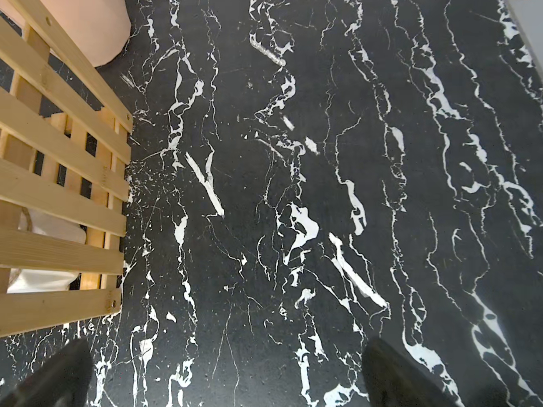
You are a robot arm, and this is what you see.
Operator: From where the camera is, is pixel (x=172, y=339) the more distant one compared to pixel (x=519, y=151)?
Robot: No.
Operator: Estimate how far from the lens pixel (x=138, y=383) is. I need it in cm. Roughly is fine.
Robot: 25 cm.
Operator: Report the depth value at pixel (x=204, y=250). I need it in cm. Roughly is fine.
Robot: I'd estimate 28 cm.
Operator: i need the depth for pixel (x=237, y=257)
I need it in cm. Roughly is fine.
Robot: It's about 28 cm away.
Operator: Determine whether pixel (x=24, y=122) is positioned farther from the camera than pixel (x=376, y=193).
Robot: No.
